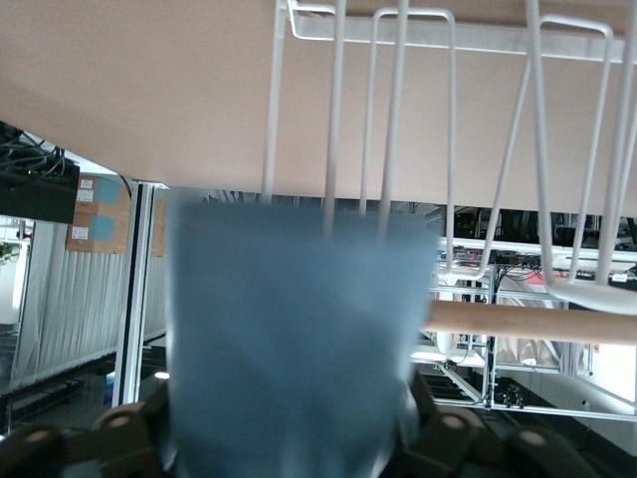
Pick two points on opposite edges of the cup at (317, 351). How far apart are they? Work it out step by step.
Actual span ≈ 6.1 cm
Opposite edges: (169, 332), (410, 363)
Span in pixels = √((410 − 169)² + (363 − 332)²) = 243 px
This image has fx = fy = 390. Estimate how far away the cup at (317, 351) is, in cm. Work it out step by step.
Distance = focal length × actual span / span in pixels = 390 × 6.1 / 243 = 9.8 cm
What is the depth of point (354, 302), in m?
0.088
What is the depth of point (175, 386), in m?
0.100
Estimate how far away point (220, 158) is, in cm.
59.9
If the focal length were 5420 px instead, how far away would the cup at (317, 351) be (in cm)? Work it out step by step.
Distance = focal length × actual span / span in pixels = 5420 × 6.1 / 243 = 136.1 cm
